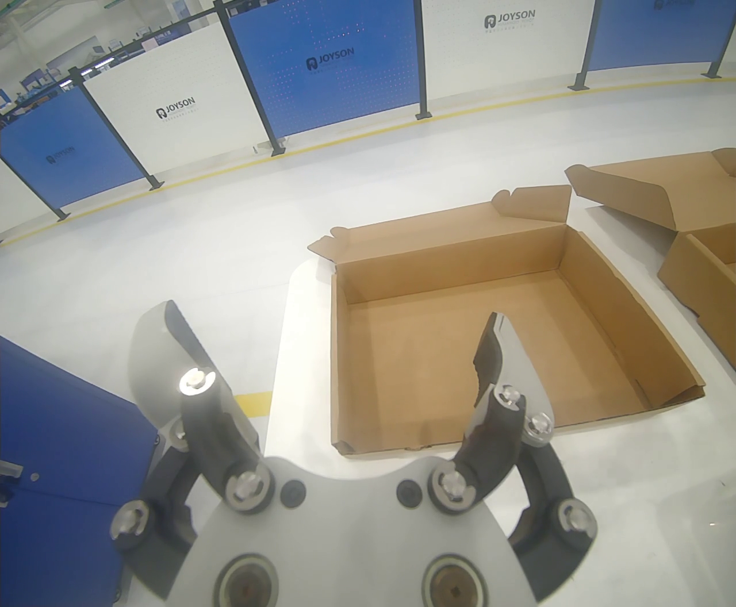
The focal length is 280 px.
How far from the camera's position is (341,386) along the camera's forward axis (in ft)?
0.933

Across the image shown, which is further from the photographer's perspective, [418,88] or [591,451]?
[418,88]

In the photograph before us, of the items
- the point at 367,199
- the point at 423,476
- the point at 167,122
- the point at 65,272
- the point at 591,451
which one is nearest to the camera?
the point at 423,476

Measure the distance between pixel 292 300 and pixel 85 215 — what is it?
4.216 m

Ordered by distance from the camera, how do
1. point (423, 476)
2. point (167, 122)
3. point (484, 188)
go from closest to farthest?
point (423, 476) < point (484, 188) < point (167, 122)

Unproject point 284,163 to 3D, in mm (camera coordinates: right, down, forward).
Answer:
(-715, -1373, 2677)

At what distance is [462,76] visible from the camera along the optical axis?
240.9cm

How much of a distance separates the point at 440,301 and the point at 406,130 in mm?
2748

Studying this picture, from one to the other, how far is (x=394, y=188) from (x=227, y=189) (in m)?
1.646

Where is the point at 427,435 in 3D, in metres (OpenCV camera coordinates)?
(0.073, 0.136, 0.279)

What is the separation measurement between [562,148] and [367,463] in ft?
8.097

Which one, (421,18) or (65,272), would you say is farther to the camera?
(65,272)

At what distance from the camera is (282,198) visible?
222.2 centimetres

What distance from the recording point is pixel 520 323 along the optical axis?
339mm

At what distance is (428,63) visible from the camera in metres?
2.313

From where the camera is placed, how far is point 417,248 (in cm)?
37.4

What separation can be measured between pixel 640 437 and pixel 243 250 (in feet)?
6.572

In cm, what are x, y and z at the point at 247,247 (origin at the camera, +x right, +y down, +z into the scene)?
(-75.6, -38.3, 189.0)

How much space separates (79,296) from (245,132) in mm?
2086

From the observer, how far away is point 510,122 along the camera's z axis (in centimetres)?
224.2

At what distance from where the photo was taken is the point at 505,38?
2.150m

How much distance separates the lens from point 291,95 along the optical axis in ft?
8.163

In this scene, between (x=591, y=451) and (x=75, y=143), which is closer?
(x=591, y=451)
